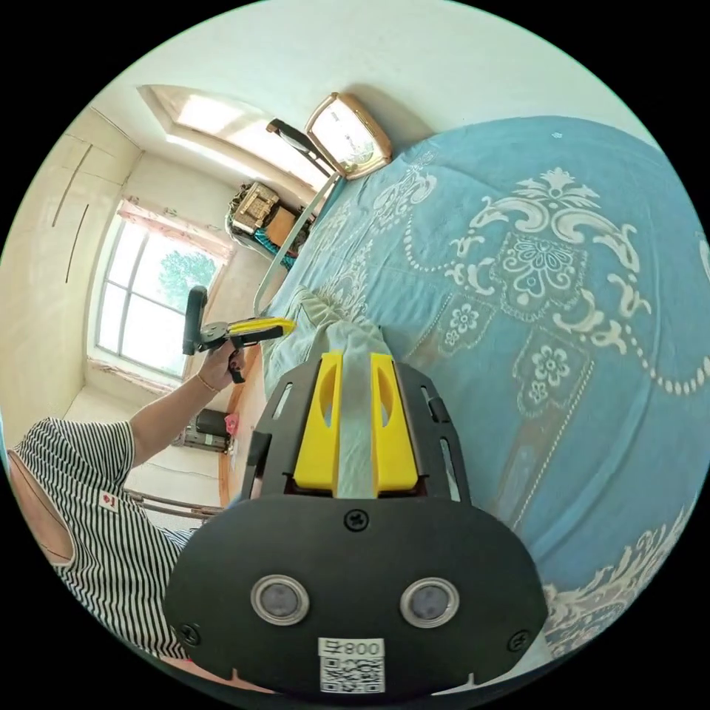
### Depth to the point at column 399, row 440, please. Use a full sentence.
The depth of the point at column 399, row 440 is 7.2 cm.

### What's the z-distance of the point at column 200, row 207 from the camera? Use a full sentence.
The z-distance from the camera to the point at column 200, row 207 is 181.4 cm.

### What's the camera-distance offset of the point at column 242, row 269 beyond the point at column 319, row 471? Use a full sentence.
Depth-wise, the point at column 242, row 269 exceeds the point at column 319, row 471 by 246.6 cm.

### From where this photo was taken, how far away is the point at column 251, row 211? Use a full sentence.
The point at column 251, row 211 sits 162.0 cm from the camera.

### In terms of depth, which comes first from the camera: the point at column 386, row 246 or the point at column 524, row 465? Use a full sentence.
Measured from the camera, the closer of the point at column 386, row 246 and the point at column 524, row 465 is the point at column 524, row 465.

